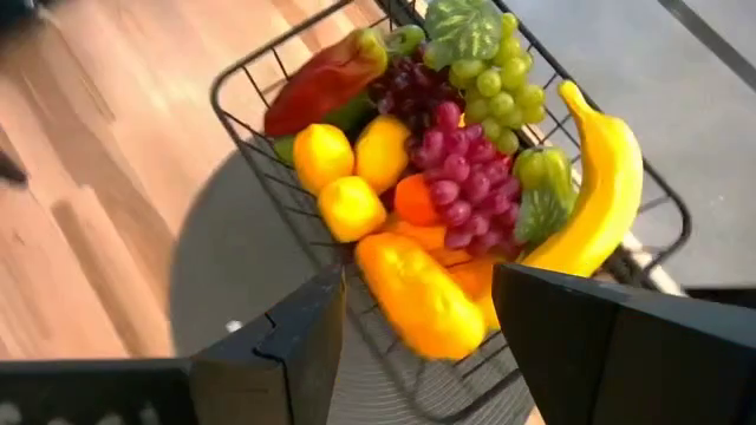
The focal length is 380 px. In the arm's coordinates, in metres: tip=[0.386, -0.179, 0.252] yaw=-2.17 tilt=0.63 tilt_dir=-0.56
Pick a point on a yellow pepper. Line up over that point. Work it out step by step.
Yellow pepper: pixel (434, 316)
Spot straight below the gripper: (405, 303)
Error right in the picture ≈ 0.018 m
Error up in the picture ≈ -0.009 m
Picture right, in the arm's axes = (cos(yaw), sin(yaw)) = (cos(-2.17), sin(-2.17)) = (-0.564, -0.826)
Picture up, in the arm's axes = (-sin(yaw), cos(yaw)) = (0.826, -0.564)
Move = error right × picture right + error up × picture up = 0.018 × (-0.564, -0.826) + (-0.009) × (0.826, -0.564) = (-0.018, -0.010) m
Goal = tip + move = (0.386, -0.179) + (-0.018, -0.010) = (0.368, -0.189) m
Length of the move = √((-0.018)² + (-0.010)²) = 0.021 m
Lined up already (within 0.02 m)? 0.021 ≥ 0.02, so no
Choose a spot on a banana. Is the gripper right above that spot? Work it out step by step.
Banana: pixel (573, 253)
Spot straight below the gripper: (405, 303)
Error right in the picture ≈ 0.112 m
Error up in the picture ≈ 0.033 m
Picture right, in the arm's axes = (cos(yaw), sin(yaw)) = (cos(-2.17), sin(-2.17)) = (-0.564, -0.826)
Picture up, in the arm's axes = (-sin(yaw), cos(yaw)) = (0.826, -0.564)
Move = error right × picture right + error up × picture up = 0.112 × (-0.564, -0.826) + 0.033 × (0.826, -0.564) = (-0.036, -0.111) m
Goal = tip + move = (0.386, -0.179) + (-0.036, -0.111) = (0.350, -0.290) m
Length of the move = √((-0.036)² + (-0.111)²) = 0.117 m
Lined up (within 0.02 m)? 0.117 ≥ 0.02, so no
